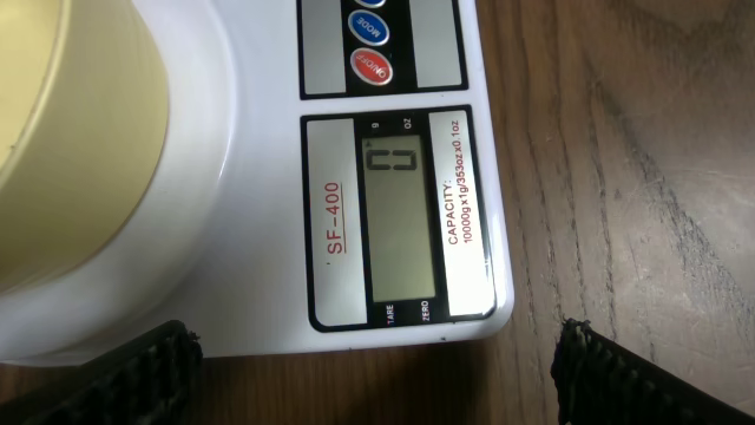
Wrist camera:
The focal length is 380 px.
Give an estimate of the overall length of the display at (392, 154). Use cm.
5.2 centimeters
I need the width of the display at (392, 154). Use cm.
1.9 centimeters
